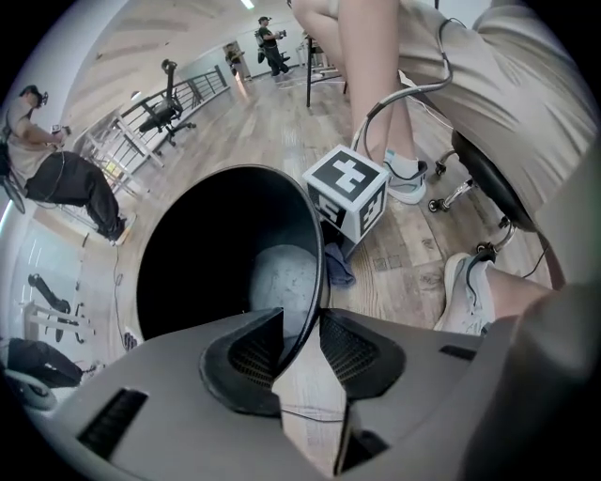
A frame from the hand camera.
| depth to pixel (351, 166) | 12.8 cm |
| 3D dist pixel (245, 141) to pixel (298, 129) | 31.4 cm |
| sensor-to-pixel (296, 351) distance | 7.9 cm |
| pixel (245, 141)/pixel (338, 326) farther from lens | pixel (245, 141) |
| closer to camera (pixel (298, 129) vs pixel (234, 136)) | pixel (298, 129) |
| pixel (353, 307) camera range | 28.2 cm |
